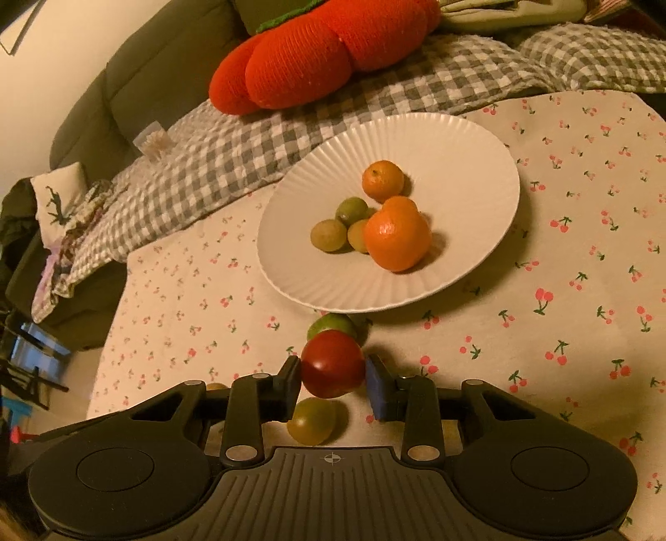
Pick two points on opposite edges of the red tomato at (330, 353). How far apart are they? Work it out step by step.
Real size ≈ 3.2 cm
Edge pixels: (326, 330), (338, 396)
Size in pixels = √((338 - 326)² + (396 - 330)²) = 67 px
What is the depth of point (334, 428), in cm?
18.1
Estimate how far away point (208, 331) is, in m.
0.284
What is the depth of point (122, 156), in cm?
86.0
